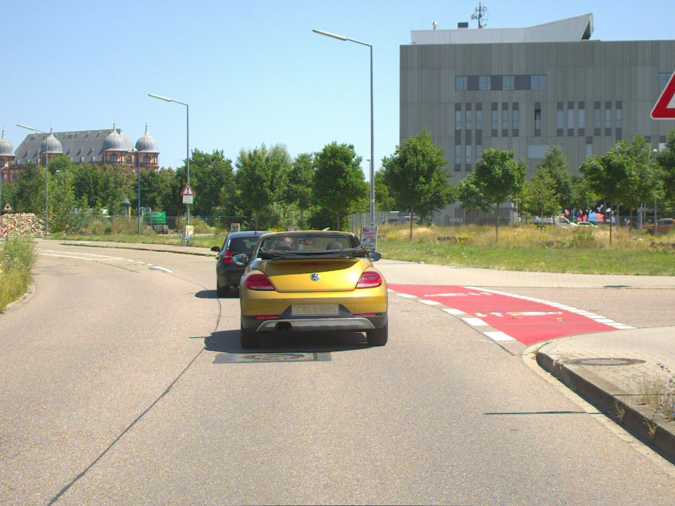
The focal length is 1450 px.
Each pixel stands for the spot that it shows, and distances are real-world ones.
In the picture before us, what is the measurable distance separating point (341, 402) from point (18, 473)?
3.85m

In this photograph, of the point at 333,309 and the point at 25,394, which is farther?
the point at 333,309

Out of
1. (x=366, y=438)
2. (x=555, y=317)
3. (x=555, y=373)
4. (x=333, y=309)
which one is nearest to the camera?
(x=366, y=438)

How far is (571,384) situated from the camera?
13251 millimetres

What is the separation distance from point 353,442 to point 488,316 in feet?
41.2

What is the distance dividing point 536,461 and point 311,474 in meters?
1.52

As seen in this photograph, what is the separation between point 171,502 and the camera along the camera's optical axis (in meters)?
7.69

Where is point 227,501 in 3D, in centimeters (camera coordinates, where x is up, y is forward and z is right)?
(-135, 792, -60)

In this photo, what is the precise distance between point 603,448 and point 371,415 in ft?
7.22

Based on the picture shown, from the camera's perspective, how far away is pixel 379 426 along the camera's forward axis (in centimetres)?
1068

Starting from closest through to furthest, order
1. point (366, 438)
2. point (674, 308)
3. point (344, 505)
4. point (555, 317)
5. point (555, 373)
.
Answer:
point (344, 505) < point (366, 438) < point (555, 373) < point (555, 317) < point (674, 308)

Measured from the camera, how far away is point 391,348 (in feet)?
55.4

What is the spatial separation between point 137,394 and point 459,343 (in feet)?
18.6

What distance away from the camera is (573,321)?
21.3 meters

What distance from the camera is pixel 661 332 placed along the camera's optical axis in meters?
18.4

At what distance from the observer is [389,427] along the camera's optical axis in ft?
35.1

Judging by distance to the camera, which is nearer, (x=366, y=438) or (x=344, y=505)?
(x=344, y=505)

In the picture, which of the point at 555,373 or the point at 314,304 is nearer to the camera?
the point at 555,373

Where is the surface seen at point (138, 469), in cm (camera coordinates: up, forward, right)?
(-131, 882, -122)

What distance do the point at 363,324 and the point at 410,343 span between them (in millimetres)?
1135

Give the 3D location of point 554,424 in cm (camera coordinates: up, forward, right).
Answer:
(-127, 1070, 161)

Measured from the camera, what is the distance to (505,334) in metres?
18.7

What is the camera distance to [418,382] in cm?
1342
